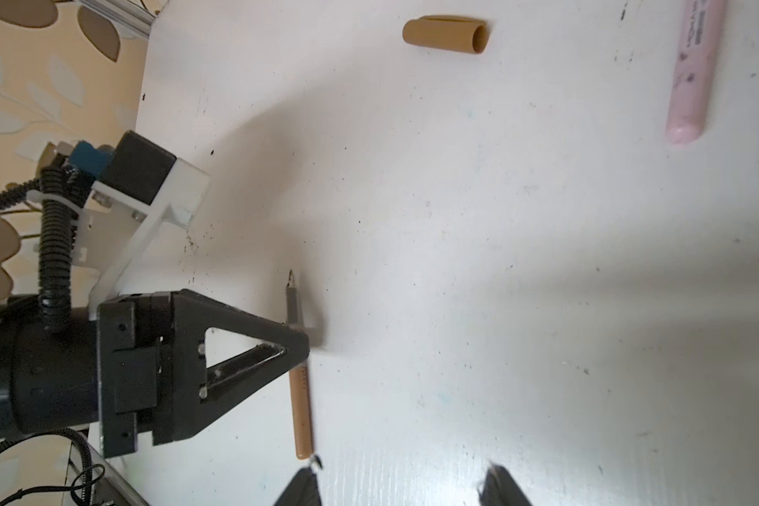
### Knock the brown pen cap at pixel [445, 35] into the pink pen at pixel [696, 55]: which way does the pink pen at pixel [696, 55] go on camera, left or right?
right

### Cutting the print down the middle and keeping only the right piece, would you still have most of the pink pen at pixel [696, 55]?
yes

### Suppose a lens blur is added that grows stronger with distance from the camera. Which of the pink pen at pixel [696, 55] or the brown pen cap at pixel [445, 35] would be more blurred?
the brown pen cap

